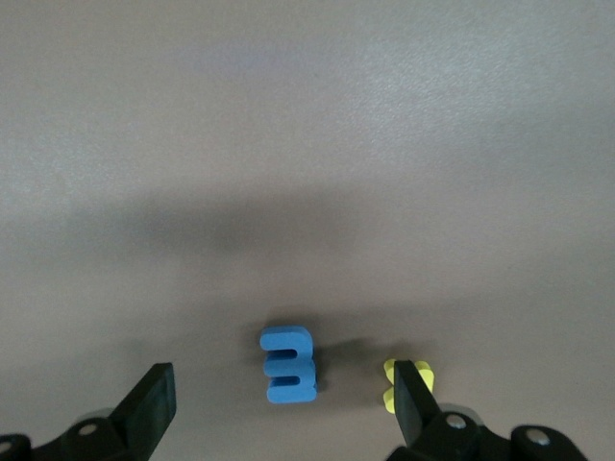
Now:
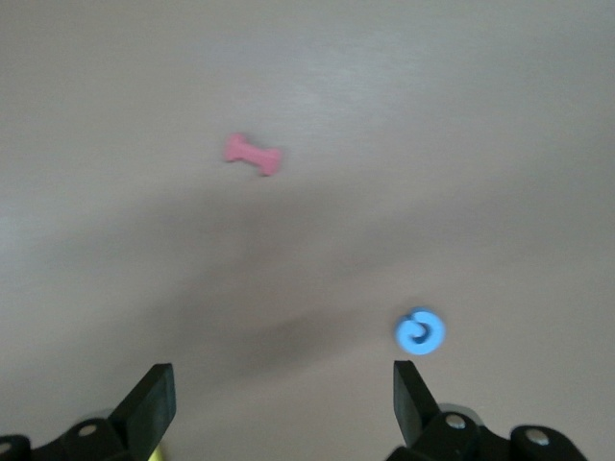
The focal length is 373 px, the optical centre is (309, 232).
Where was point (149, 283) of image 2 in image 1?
[471, 109]
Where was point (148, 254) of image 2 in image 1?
[486, 59]
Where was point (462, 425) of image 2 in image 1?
on the gripper
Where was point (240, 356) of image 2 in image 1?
[567, 256]
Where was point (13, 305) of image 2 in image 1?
[259, 107]
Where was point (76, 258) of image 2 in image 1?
[374, 47]
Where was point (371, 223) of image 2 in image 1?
out of view
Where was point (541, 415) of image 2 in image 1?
out of view
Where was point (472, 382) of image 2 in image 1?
out of view
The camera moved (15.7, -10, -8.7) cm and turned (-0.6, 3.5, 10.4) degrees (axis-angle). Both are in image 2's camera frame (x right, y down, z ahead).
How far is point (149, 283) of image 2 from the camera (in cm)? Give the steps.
In image 1: (471, 109)
Lens distortion: small
With the camera's turn undone = (471, 109) rotated by (0.6, -3.5, -10.4) degrees = (421, 83)
Parallax in x = 421 - 149 = 272 px
Pixels from centre = 421 - 309 = 112 px
Depth = (focal length * move right - pixels from centre * move ahead) / parallax = (373 * 15.7 - 112 * (-8.7)) / 272 = (5856.1 - (-974.4)) / 272 = 6830.5 / 272 = 25.1 cm
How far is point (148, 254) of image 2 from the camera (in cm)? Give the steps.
In image 1: (486, 59)
Lens distortion: small
With the camera's turn undone = (486, 59) rotated by (0.6, -3.5, -10.4) degrees = (426, 32)
Parallax in x = 426 - 148 = 278 px
Pixels from centre = 426 - 309 = 117 px
Depth = (focal length * move right - pixels from centre * move ahead) / parallax = (373 * 15.7 - 117 * (-8.7)) / 278 = (5856.1 - (-1017.9)) / 278 = 6874 / 278 = 24.7 cm
